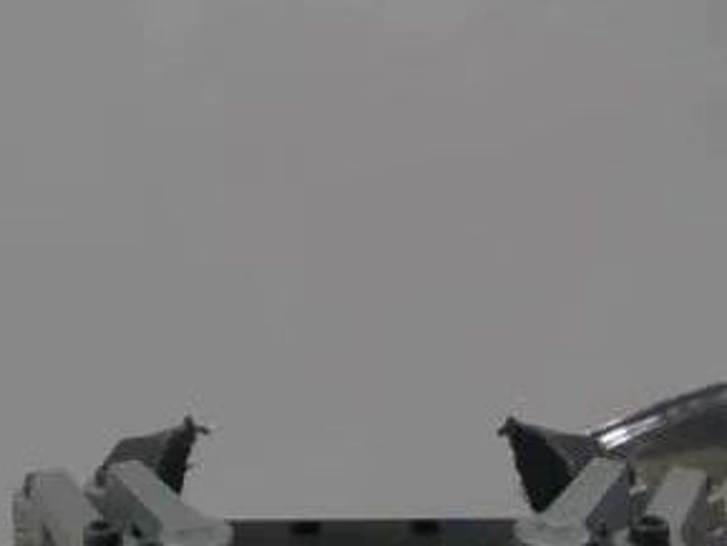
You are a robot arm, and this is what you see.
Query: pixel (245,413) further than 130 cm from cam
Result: no
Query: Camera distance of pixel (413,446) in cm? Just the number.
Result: 64.1
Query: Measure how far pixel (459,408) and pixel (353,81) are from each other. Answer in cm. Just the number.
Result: 27.1
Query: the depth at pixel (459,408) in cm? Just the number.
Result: 65.2
